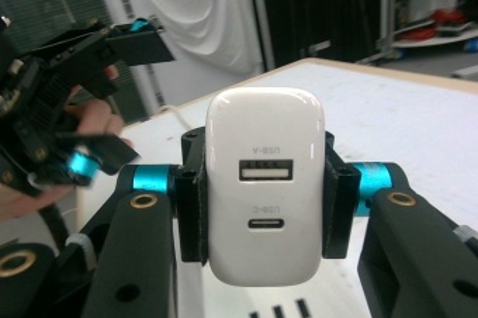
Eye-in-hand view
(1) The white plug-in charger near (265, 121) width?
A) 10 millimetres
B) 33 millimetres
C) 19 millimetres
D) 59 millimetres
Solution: B) 33 millimetres
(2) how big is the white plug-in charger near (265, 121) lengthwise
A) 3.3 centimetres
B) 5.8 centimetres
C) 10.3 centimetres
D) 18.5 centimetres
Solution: B) 5.8 centimetres
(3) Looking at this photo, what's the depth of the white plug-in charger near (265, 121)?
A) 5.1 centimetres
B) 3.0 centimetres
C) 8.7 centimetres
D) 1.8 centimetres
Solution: C) 8.7 centimetres
